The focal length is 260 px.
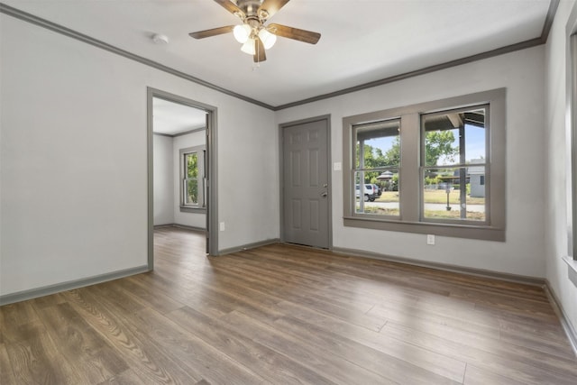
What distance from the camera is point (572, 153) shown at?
66.7 inches

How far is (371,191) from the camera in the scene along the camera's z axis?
3918mm

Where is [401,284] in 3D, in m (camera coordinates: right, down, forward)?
(1.18, 0.96, 2.71)

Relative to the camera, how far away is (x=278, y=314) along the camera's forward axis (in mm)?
2072

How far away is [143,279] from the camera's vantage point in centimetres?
287

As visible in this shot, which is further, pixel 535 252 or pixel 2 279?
pixel 535 252

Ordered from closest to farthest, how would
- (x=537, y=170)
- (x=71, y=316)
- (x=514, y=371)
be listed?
(x=514, y=371)
(x=71, y=316)
(x=537, y=170)

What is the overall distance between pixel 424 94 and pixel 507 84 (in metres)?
0.82

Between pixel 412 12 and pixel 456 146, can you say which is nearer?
pixel 412 12

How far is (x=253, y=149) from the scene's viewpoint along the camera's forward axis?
4547 millimetres

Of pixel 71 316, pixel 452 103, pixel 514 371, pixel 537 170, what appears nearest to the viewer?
pixel 514 371

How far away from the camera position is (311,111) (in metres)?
4.45

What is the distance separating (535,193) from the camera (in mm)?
2691

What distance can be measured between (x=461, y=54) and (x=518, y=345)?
291cm

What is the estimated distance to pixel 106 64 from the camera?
2.79 meters

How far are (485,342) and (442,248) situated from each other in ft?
5.55

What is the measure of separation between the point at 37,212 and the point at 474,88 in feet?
15.4

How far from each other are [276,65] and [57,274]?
323 centimetres

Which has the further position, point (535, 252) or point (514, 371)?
point (535, 252)

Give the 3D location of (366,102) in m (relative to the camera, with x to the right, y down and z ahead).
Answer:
(1.15, -1.33, 3.84)

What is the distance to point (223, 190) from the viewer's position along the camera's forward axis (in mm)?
4039

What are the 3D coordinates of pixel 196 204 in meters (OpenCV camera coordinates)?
(-2.38, 0.31, 6.78)

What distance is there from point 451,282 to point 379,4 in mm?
2773
